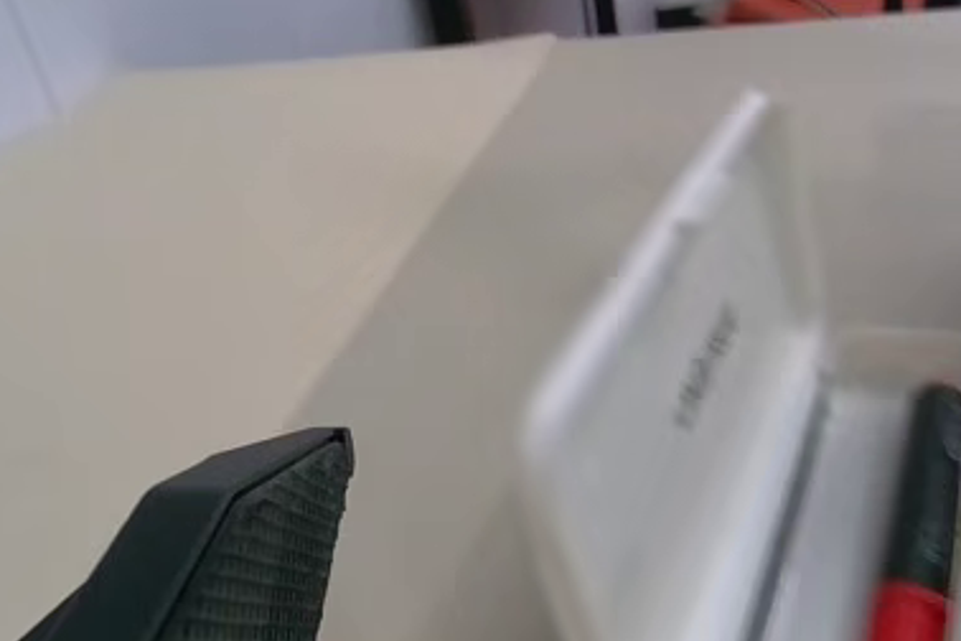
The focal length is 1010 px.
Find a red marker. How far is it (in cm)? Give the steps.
Pixel: (908, 604)
Edge pixels: (885, 553), (948, 559)
Size in the image = √((948 − 885)² + (559 − 553)²) = 63 px
Actual size ≈ 1.5 cm
Depth = focal length × actual size / size in the image = 1010 × 1.5 / 63 = 24.0 cm
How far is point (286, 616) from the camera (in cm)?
8.2
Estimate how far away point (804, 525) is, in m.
0.283
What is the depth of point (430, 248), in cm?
50.3
